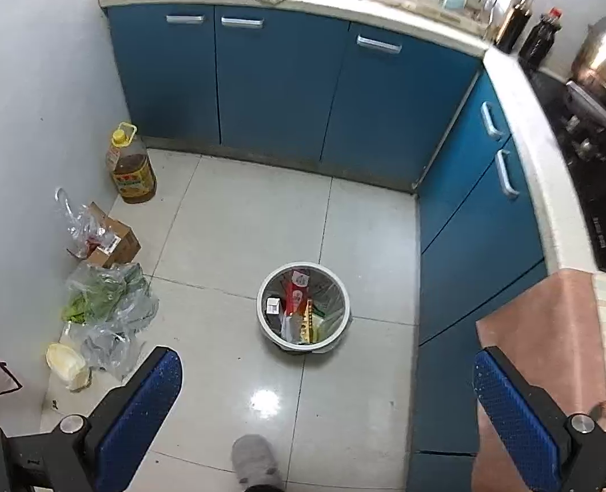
Operator: camera to the spot at (584, 266) longer than camera to the spot at (365, 2)? (yes/no)
Robot: No.
Operator: Determine whether the spot at (93, 188) or the spot at (147, 39) is closer to the camera.
Robot: spot at (147, 39)
Operator: Please tell me the depth of the spot at (518, 212) as seen from the camera. [meters] Roughly is fine.
Robot: 0.61
Operator: Which sits in front relative to the camera, the spot at (562, 370) or the spot at (475, 469)?
Robot: spot at (562, 370)
Operator: How much is the distance from the spot at (562, 370) to the spot at (365, 2)? [meters] Roughly is fine.
Robot: 1.00
